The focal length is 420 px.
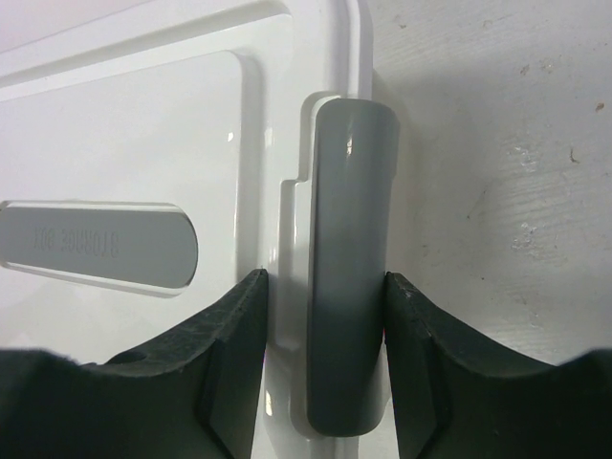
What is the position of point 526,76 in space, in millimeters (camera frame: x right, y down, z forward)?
(129, -89, 232)

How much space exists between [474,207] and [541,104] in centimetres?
6.9

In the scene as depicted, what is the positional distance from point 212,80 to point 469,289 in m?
0.189

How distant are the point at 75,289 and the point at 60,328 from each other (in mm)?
24

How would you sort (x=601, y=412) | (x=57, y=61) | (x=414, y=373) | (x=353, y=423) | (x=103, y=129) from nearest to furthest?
1. (x=601, y=412)
2. (x=414, y=373)
3. (x=353, y=423)
4. (x=103, y=129)
5. (x=57, y=61)

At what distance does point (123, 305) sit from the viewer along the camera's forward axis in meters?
0.182

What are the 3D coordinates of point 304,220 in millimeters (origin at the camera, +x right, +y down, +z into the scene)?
(0, -3, 131)

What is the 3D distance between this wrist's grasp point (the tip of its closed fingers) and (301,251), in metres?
0.022

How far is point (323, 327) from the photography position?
12.7cm

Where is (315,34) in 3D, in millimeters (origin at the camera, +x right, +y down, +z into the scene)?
(3, -61, 130)

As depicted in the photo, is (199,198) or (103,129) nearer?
(199,198)

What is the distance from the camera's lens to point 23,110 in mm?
232

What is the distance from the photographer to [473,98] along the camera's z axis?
248 millimetres

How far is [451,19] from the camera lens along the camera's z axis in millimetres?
255

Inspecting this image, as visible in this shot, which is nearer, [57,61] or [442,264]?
[57,61]

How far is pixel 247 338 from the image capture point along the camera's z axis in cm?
10.7

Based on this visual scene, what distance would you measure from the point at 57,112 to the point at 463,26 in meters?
0.235

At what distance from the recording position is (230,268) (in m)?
0.148

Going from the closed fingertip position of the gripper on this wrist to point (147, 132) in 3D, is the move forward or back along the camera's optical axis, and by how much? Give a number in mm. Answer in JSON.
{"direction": "forward", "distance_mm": 24}

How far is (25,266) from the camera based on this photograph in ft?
0.764

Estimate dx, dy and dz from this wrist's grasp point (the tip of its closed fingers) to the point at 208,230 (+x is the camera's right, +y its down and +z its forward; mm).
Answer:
(-43, -17, 5)

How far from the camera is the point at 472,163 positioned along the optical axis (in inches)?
9.81

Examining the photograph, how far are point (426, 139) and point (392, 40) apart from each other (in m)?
0.073

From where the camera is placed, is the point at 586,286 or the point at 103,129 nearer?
the point at 103,129

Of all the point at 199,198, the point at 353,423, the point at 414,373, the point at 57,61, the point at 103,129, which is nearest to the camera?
the point at 414,373

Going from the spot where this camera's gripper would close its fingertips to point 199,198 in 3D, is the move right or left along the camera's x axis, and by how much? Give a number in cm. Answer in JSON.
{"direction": "left", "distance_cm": 4.7}

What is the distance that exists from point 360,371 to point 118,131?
0.142m
